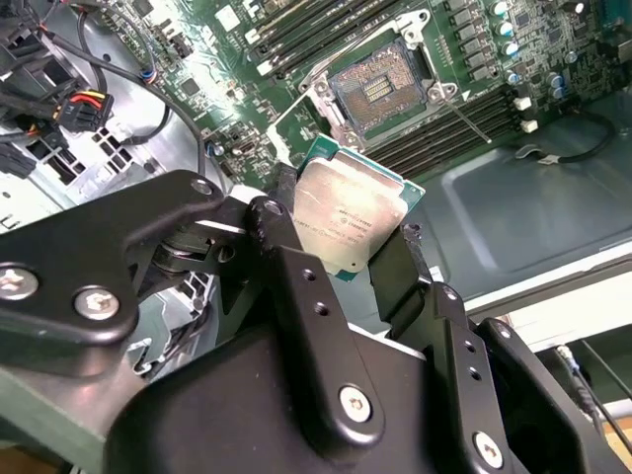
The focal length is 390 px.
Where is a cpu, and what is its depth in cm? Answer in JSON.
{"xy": [352, 212], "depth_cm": 14.6}
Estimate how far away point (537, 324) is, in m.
0.218
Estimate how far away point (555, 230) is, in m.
0.234
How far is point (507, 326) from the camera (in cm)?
11.7
